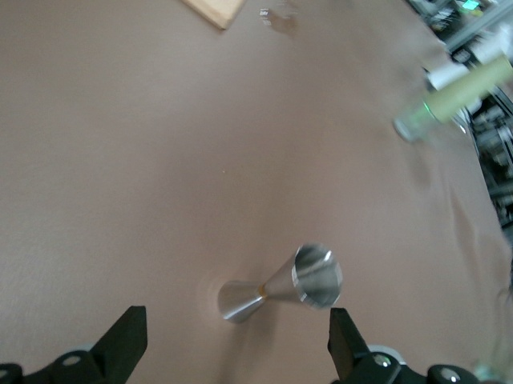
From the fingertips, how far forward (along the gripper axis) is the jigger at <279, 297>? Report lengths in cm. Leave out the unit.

9.1

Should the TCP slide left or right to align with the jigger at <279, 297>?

right

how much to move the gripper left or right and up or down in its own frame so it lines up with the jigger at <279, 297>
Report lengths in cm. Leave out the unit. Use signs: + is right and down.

(2.7, 3.0)

